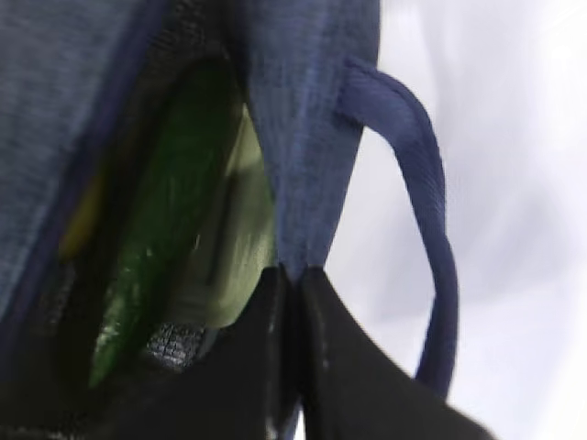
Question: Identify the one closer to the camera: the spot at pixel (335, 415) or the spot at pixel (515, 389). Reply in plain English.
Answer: The spot at pixel (335, 415) sits closer.

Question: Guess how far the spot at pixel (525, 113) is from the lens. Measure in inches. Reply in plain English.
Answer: 12.3 inches from the camera.

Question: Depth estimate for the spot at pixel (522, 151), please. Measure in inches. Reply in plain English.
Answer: Around 12.3 inches.

